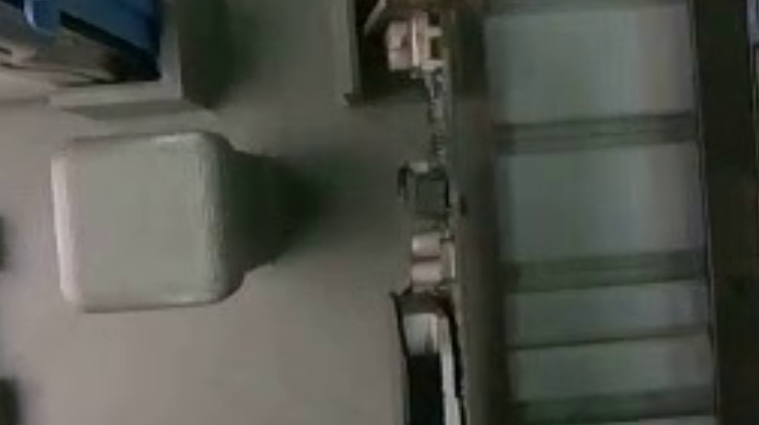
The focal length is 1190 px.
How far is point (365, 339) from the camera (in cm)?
33.6
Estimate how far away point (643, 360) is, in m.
0.342
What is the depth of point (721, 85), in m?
0.323
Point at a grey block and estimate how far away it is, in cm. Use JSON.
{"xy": [167, 218], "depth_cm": 19.4}
